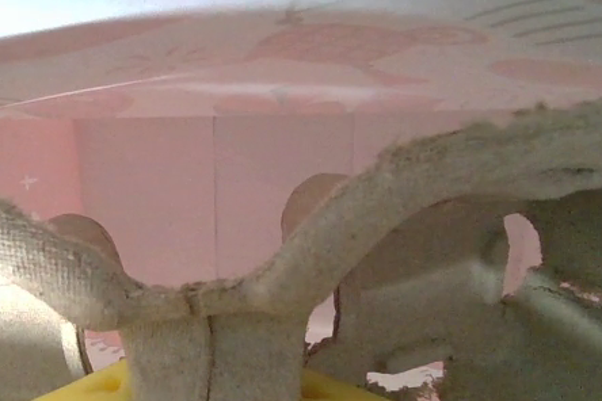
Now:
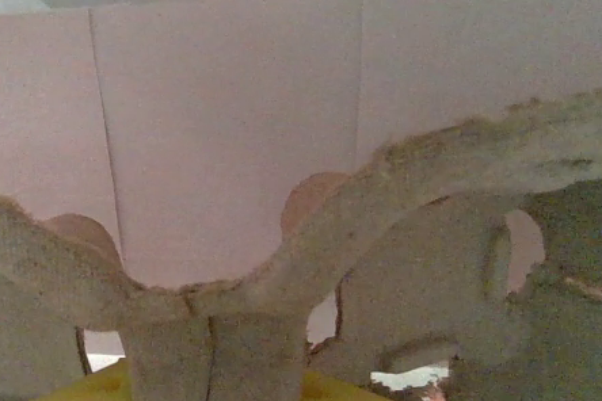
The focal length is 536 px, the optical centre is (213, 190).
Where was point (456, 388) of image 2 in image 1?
moved
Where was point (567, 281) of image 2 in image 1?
moved
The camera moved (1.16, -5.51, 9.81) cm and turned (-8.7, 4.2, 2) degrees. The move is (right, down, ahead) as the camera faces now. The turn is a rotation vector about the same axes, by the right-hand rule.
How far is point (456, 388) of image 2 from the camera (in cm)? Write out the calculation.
Match in image 1: it moved, so can't triangulate
Depth ≈ 11.2 cm
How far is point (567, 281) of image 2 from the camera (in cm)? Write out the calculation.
Match in image 1: it moved, so can't triangulate
Depth ≈ 10.6 cm
